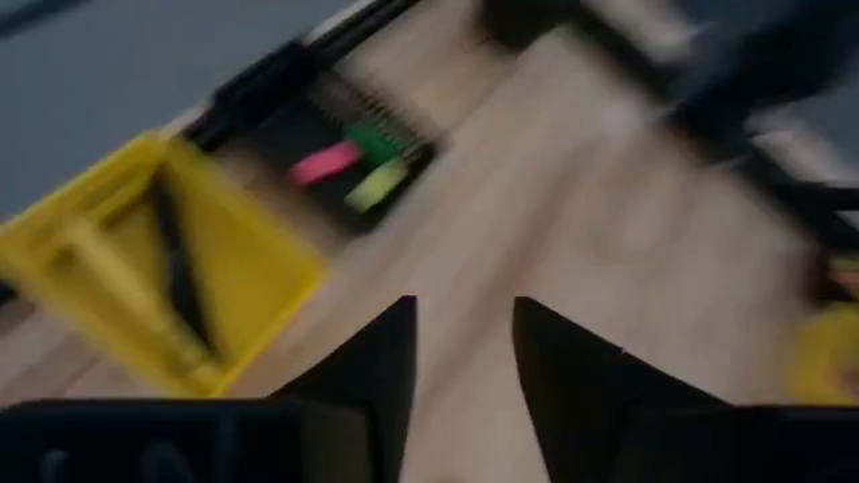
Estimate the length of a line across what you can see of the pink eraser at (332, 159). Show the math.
Actual size: about 6.2 cm
Edges: (289, 178), (359, 149)
Apparent size = sqrt((359 - 289)^2 + (178 - 149)^2) = 76 px
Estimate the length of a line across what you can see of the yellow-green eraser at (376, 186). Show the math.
Actual size: about 5.9 cm
Edges: (353, 207), (404, 161)
Apparent size = sqrt((404 - 353)^2 + (207 - 161)^2) = 69 px
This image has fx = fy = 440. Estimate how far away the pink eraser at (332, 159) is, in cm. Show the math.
Distance from the camera = focal length * actual size / apparent size = 440 * 6.2 / 76 = 35.9 cm
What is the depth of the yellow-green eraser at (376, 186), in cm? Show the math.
Distance from the camera = focal length * actual size / apparent size = 440 * 5.9 / 69 = 37.6 cm
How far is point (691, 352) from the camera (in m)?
0.424
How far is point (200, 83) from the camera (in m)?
0.350
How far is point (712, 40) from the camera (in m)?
0.580
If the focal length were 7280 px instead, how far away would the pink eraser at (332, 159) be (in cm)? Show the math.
Distance from the camera = focal length * actual size / apparent size = 7280 * 6.2 / 76 = 593.9 cm
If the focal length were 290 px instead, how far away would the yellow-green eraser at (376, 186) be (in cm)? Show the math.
Distance from the camera = focal length * actual size / apparent size = 290 * 5.9 / 69 = 24.8 cm
